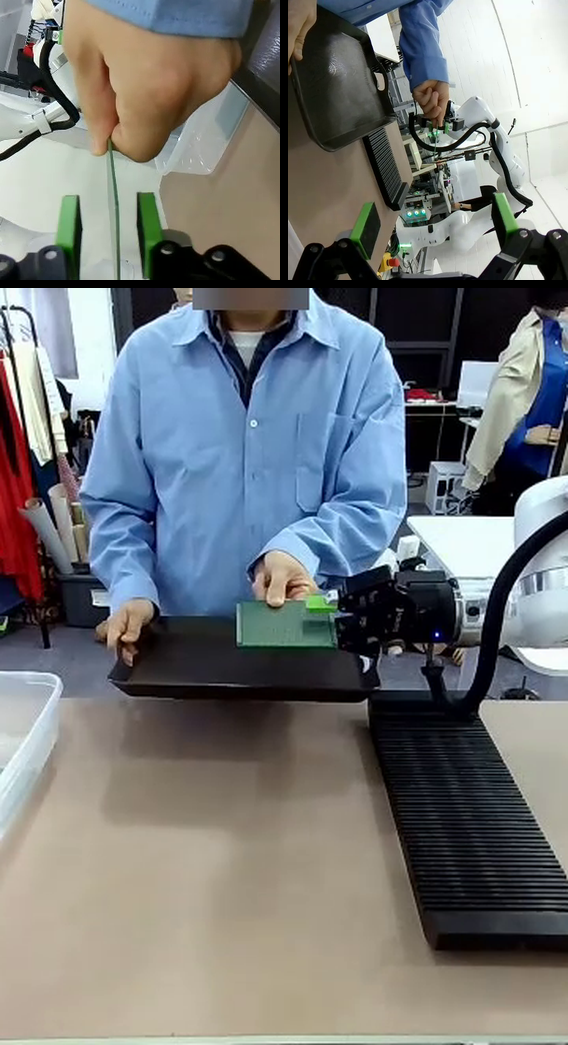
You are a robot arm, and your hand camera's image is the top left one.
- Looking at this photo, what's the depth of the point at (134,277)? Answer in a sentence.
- Measured from the camera, the point at (134,277) is 84.8 centimetres away.
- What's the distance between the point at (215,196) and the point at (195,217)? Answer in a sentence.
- The straight-line distance between the point at (215,196) and the point at (195,217) is 7.9 centimetres.
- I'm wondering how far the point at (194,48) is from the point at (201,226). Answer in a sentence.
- The segment joining the point at (201,226) and the point at (194,48) has a length of 52.1 centimetres.
